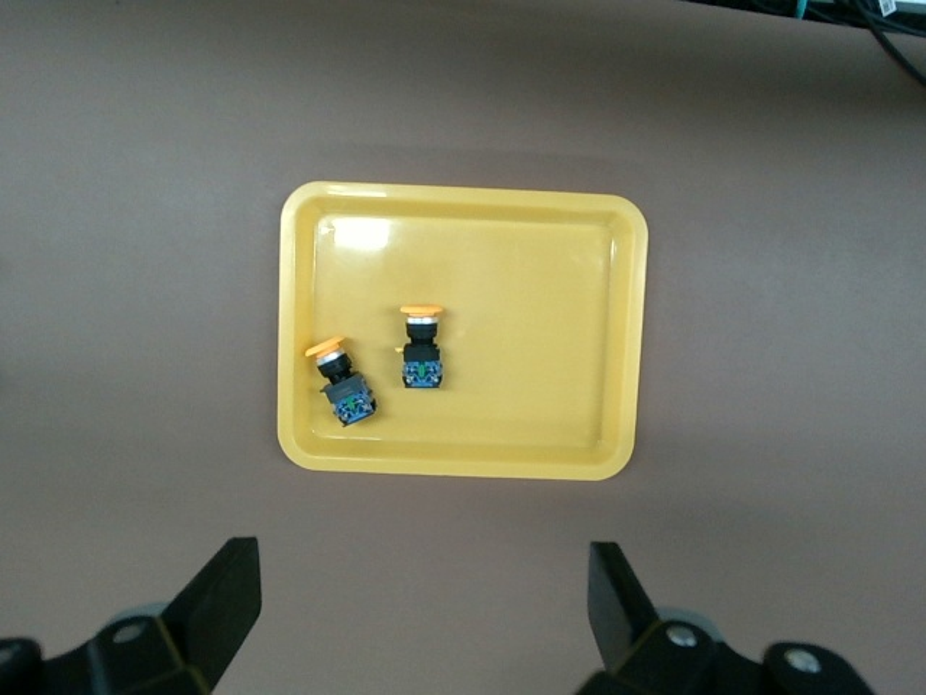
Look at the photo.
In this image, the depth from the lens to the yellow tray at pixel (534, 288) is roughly 54 centimeters.
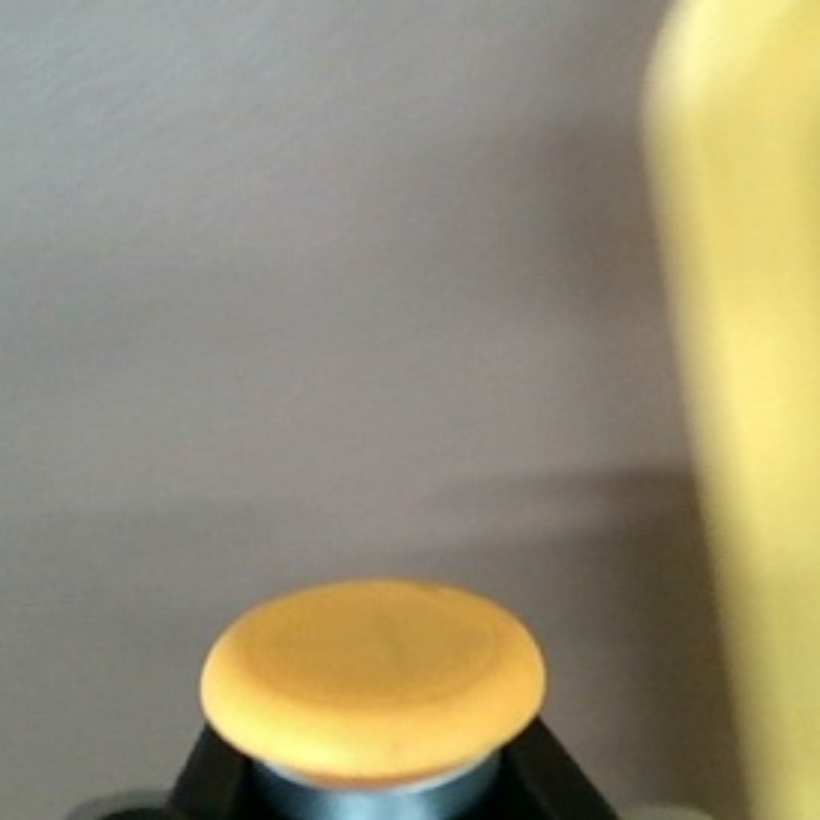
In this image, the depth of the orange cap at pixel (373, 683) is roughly 13 centimeters.
